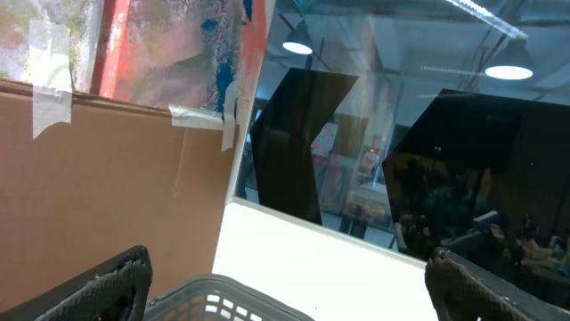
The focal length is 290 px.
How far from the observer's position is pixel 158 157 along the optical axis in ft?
2.037

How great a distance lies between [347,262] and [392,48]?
573 mm

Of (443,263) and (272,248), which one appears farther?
(272,248)

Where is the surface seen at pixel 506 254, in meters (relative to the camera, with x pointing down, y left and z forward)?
(0.212, -0.496, 0.647)

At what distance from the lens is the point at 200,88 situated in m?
0.692

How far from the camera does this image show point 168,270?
0.738 meters

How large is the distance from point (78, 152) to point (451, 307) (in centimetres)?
55.0

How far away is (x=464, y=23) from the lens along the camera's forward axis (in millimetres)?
692

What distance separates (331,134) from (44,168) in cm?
63.3

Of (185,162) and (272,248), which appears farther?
(272,248)

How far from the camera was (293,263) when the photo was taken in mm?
818

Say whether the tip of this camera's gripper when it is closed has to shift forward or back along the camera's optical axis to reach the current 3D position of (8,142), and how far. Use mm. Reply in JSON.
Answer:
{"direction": "forward", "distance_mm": 289}

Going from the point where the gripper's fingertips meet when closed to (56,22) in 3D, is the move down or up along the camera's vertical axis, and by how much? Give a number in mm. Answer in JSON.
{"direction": "up", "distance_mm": 230}

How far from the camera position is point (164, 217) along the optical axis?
676mm

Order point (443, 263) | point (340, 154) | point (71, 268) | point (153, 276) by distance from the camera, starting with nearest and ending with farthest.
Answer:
point (443, 263) < point (71, 268) < point (153, 276) < point (340, 154)

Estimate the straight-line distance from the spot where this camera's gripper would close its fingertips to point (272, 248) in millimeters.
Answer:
785

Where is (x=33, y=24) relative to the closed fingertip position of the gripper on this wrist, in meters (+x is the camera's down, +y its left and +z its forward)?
(-0.217, 0.340, 0.290)

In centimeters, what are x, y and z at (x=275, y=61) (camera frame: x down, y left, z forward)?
(-30.5, 3.4, 89.2)

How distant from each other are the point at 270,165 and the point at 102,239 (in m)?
0.479

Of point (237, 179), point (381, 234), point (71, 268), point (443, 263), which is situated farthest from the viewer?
point (237, 179)

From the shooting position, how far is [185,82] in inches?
25.35

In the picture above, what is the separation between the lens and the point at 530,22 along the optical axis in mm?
643

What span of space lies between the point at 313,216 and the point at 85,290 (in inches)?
31.04

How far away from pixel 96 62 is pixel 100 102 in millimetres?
63

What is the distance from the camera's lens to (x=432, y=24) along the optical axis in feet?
2.357

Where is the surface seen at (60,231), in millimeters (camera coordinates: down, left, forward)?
(116, 373, 471)

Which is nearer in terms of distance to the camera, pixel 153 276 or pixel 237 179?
pixel 153 276
